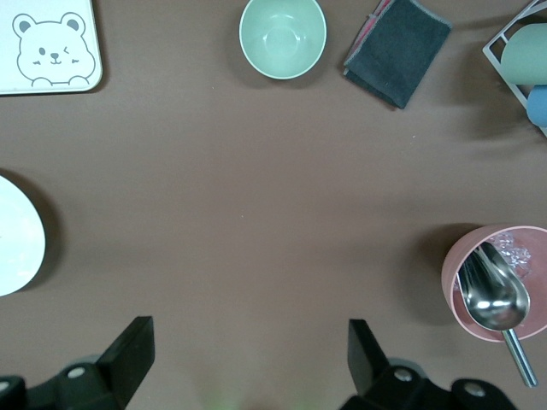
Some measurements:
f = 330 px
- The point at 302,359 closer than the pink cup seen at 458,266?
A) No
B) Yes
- A
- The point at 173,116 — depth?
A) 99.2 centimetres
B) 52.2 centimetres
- B
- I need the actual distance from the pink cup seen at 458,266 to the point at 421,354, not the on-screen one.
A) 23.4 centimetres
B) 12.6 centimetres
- A
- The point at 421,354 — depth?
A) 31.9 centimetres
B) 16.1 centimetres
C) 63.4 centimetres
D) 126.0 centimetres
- C
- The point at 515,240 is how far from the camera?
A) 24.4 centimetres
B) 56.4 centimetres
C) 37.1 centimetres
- B
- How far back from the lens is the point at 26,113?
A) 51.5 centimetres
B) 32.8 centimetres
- A
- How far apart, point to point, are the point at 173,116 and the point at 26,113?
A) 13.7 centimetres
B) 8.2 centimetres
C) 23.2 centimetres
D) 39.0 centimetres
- C
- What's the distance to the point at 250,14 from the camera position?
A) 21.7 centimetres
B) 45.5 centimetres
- B
